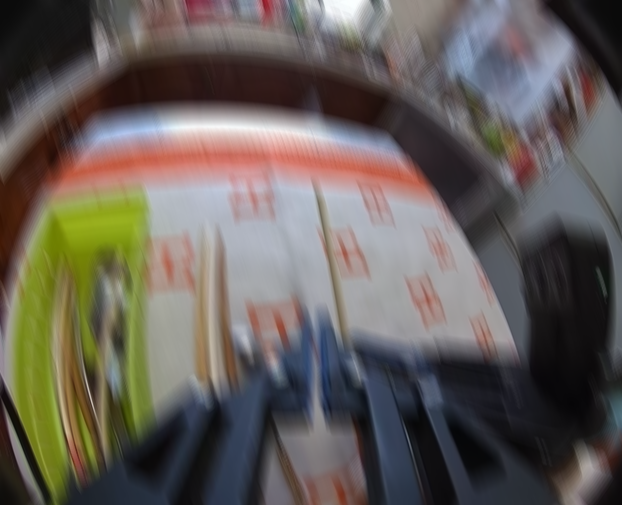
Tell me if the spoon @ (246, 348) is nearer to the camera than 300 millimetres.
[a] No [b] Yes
b
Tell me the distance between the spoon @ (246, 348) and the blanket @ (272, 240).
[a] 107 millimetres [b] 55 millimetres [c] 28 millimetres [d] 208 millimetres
a
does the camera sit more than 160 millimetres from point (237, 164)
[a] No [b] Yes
b
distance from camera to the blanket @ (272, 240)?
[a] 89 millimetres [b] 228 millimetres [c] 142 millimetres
b
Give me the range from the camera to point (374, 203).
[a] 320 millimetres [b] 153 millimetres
a
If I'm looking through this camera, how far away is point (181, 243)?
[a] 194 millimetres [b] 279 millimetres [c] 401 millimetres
a
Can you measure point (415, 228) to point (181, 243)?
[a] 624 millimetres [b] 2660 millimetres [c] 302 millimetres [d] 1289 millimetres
c
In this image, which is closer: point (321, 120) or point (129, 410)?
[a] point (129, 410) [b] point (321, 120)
a
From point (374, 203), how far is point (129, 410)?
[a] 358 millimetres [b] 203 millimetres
a
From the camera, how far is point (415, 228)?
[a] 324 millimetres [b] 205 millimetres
a
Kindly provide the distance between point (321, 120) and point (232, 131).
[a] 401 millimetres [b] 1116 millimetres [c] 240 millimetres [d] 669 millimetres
d
